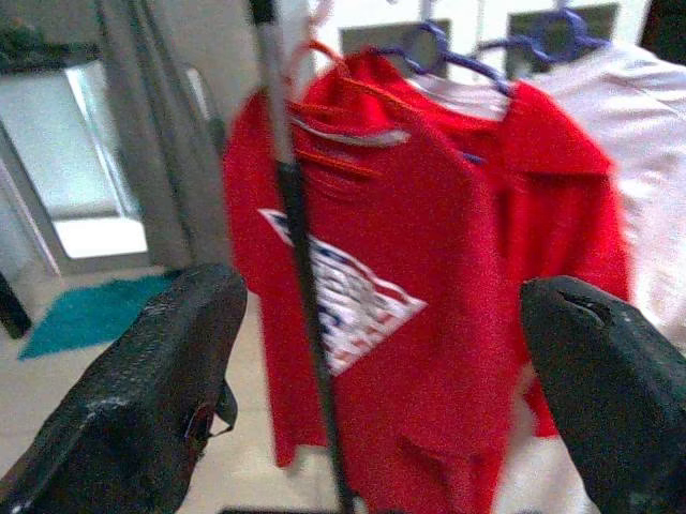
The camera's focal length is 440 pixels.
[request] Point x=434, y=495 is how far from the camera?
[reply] approximately 51.8 centimeters
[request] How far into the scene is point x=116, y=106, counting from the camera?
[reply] approximately 113.1 centimeters
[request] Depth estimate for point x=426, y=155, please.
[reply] approximately 31.4 centimeters
